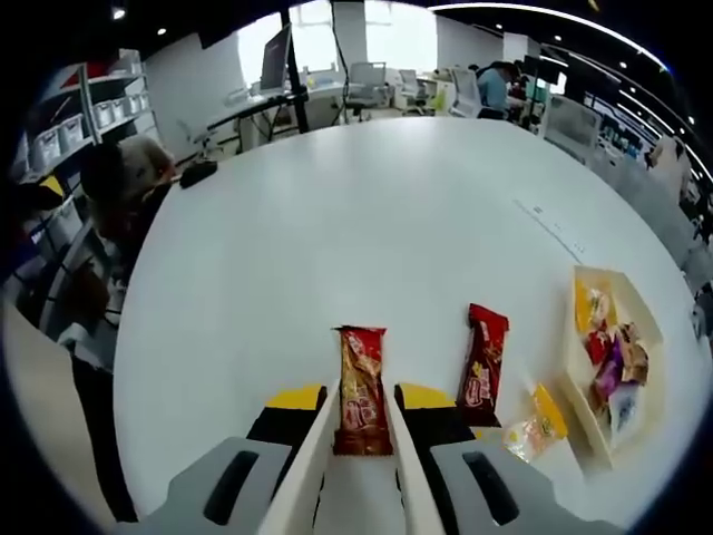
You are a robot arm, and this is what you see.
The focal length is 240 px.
Say the depth of the spot at pixel (271, 347).
=> 16.6 centimeters
in the picture how much farther away the spot at pixel (283, 158) is than the spot at pixel (524, 367)
=> 26.1 centimeters
What depth would a depth sensor at the camera report for the spot at pixel (485, 274)?
=> 19.9 centimeters
The spot at pixel (357, 476) nearer to the lens than the spot at pixel (555, 270)?
=> yep
Checking: how far is the spot at pixel (555, 270) from the spot at pixel (485, 274)?
=> 10.0 centimeters
From where this photo was taken, how far away is the spot at pixel (353, 352)?
=> 13.9 centimeters
